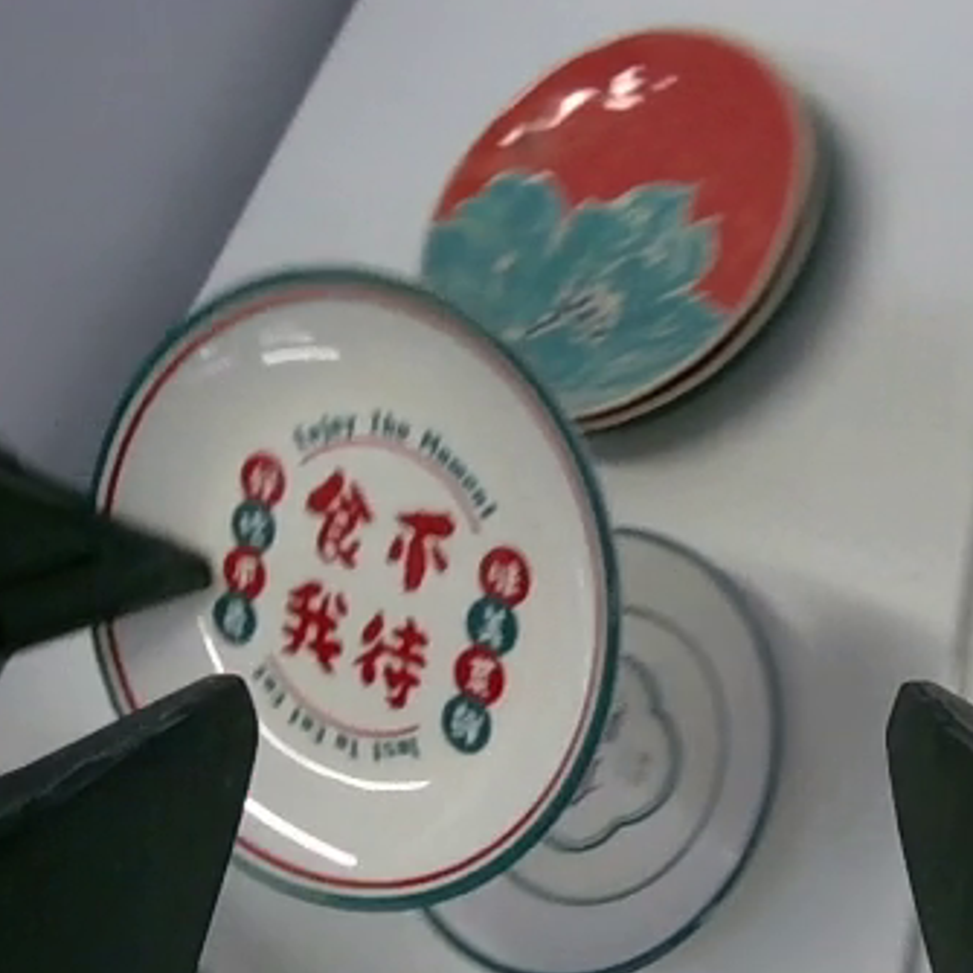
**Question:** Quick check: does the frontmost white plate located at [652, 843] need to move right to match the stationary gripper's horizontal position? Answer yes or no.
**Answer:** no

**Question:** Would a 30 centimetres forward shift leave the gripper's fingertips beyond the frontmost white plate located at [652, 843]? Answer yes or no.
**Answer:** yes

